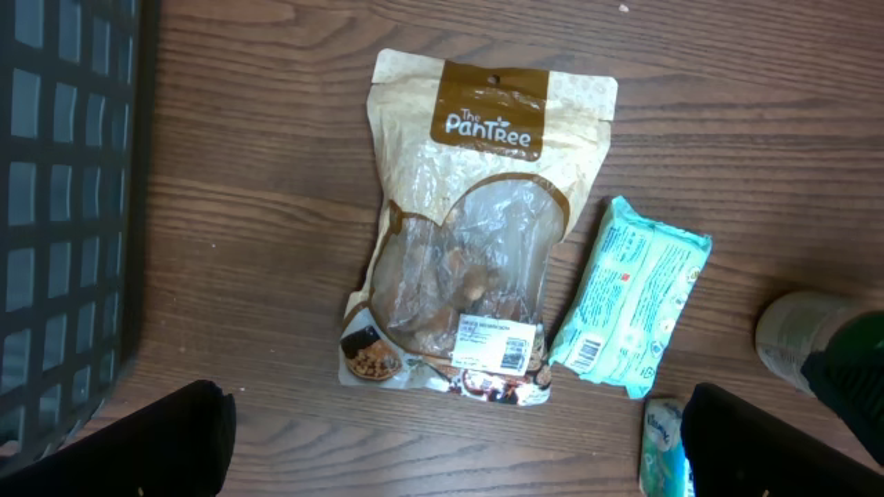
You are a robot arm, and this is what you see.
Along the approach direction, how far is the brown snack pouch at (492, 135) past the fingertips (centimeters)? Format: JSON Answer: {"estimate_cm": 21.0}
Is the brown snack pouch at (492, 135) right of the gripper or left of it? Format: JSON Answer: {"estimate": "right"}
